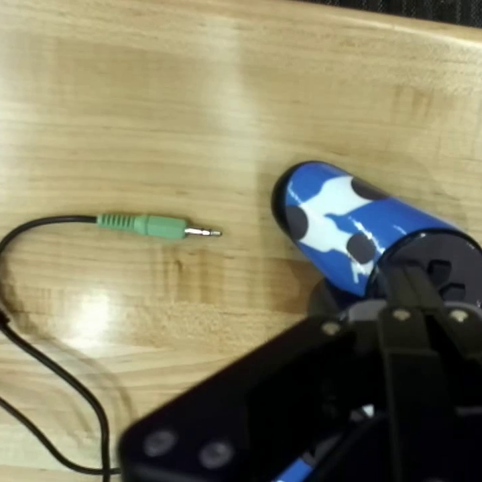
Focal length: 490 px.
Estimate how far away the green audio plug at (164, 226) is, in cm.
19.7
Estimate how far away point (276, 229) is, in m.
0.21
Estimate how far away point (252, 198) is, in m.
0.21
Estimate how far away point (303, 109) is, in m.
0.20
